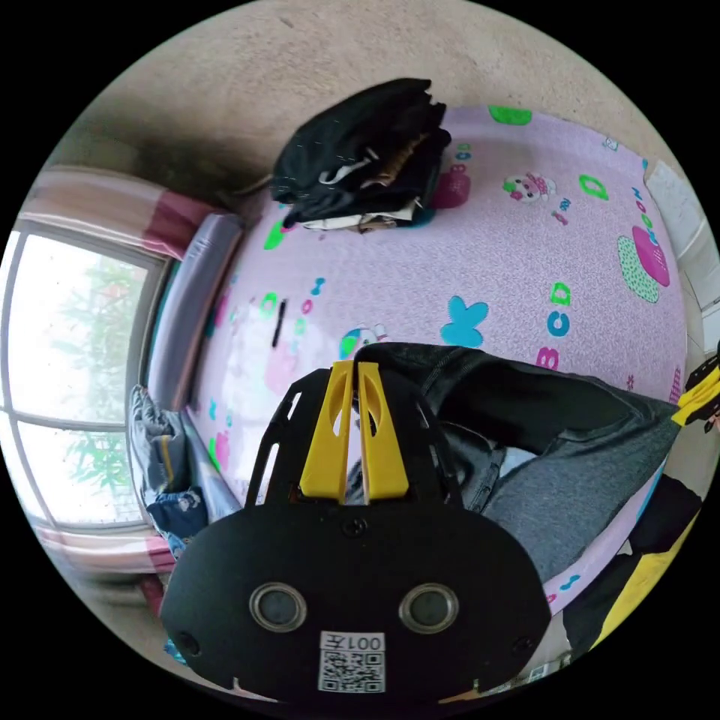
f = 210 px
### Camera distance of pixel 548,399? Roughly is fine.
0.08 metres

